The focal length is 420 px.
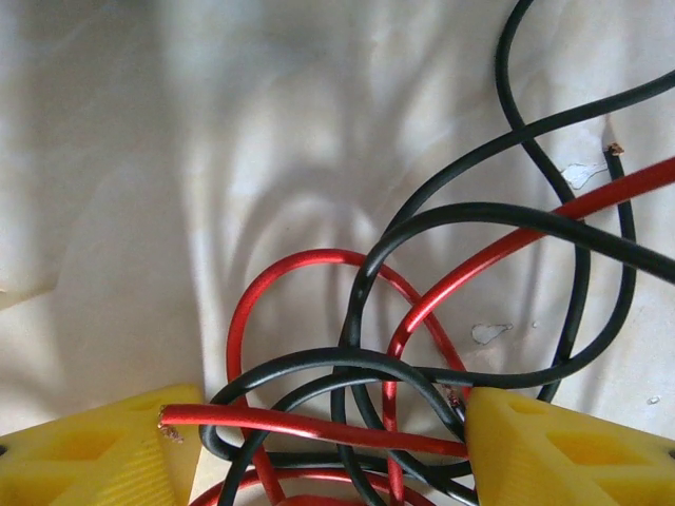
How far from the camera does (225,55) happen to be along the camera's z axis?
0.316 feet

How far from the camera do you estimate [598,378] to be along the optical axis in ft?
0.38

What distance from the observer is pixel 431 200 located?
0.11 meters

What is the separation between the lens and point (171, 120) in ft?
0.31

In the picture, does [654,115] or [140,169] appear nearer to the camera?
[140,169]

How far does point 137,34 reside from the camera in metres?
0.09

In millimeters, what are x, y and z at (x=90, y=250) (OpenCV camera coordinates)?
(-53, -1, 90)

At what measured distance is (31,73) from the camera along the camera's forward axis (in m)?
0.09

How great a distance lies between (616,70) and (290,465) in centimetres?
14.0

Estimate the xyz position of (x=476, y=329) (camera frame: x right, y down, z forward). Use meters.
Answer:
(0.038, 0.019, 0.109)

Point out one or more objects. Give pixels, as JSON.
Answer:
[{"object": "red cable", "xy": [316, 426]}]

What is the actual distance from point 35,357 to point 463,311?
10.0 centimetres

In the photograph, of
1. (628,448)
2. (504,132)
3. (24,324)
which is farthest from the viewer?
(504,132)

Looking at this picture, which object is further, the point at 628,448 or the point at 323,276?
the point at 323,276

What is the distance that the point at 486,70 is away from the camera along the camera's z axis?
0.360 feet

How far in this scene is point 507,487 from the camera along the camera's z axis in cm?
7.2

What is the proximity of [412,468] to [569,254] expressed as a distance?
0.07 meters

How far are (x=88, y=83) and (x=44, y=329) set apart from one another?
0.179 feet
